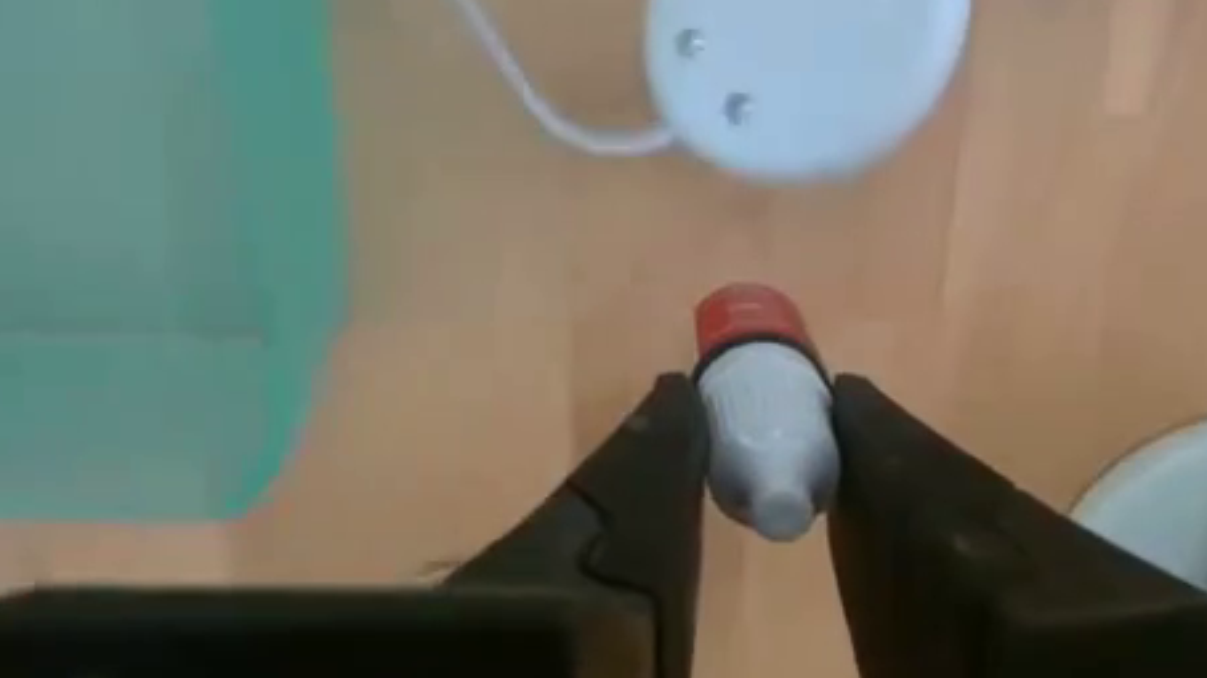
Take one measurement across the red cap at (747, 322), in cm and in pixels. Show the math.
True span: about 1.5 cm
Edges: (694, 325), (801, 320)
Span in the image = sqrt((801 - 694)^2 + (325 - 320)^2) = 107 px
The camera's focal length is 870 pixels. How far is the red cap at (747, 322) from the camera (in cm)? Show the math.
Depth = focal length * true span / span in the image = 870 * 1.5 / 107 = 12.2 cm
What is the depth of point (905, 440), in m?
0.09
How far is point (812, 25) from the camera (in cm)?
16.9
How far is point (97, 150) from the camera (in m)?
0.20
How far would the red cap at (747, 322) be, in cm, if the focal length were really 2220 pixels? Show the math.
Depth = focal length * true span / span in the image = 2220 * 1.5 / 107 = 31.1 cm
